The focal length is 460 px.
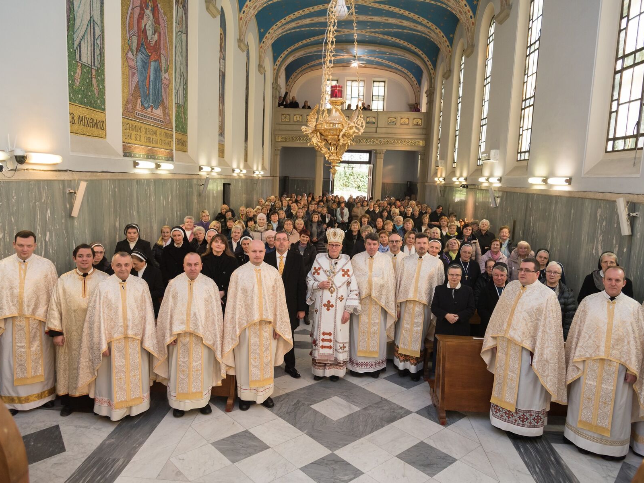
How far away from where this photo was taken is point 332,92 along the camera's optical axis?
8578 mm

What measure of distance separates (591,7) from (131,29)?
791 centimetres

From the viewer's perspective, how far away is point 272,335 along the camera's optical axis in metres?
5.04

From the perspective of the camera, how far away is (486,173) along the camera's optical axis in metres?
13.5

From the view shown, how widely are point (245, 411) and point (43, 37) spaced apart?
514cm

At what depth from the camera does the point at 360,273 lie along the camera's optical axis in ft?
19.9

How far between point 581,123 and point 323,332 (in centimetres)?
584

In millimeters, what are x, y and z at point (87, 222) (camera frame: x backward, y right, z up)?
(-6860, -3462, 282)

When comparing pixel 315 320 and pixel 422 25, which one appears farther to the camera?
pixel 422 25

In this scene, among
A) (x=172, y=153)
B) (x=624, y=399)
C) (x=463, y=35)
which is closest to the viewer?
(x=624, y=399)

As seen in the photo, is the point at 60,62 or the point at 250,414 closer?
the point at 250,414

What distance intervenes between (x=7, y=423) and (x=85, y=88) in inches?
281

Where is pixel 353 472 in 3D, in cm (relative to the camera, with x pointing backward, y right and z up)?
(-399, 27, -198)

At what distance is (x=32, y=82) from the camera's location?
18.4ft

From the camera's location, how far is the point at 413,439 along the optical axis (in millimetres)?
4567

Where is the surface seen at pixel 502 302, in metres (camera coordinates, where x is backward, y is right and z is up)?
(-4.73, 1.84, -0.62)

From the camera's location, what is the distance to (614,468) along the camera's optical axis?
4.18 metres

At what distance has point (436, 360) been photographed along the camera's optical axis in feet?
18.0

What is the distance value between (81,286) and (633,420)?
552 cm

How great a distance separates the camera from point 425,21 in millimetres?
19223

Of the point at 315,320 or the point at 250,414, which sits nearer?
the point at 250,414

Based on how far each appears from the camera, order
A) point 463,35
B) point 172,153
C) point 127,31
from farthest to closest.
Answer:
point 463,35, point 172,153, point 127,31

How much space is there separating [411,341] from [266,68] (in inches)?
737
